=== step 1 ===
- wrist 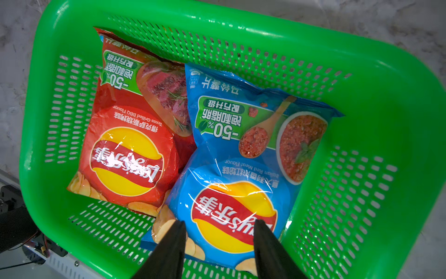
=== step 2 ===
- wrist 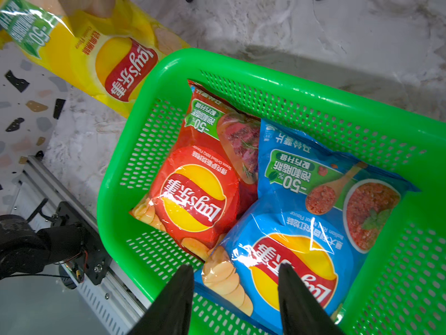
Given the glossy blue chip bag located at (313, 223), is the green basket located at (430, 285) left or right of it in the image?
right
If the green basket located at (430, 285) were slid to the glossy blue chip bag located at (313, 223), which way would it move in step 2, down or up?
up
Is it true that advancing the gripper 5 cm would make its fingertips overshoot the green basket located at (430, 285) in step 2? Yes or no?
yes
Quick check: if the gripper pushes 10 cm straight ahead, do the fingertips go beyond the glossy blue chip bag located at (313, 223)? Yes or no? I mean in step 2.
yes
